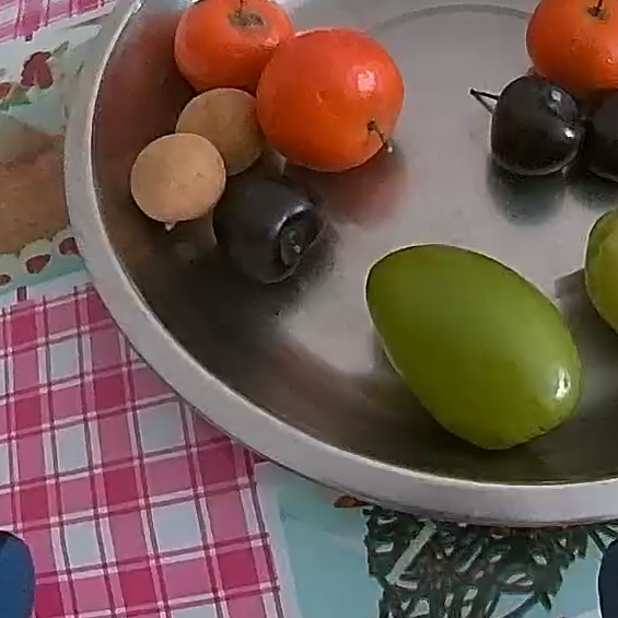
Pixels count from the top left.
Input: Holding the camera still, in which sideways direction must the green fruit @ 476,340 be moved to be centred in the image?
Output: left
Input: From this view, does the green fruit @ 476,340 appear narrower than 0.05m? (yes/no)
Output: yes
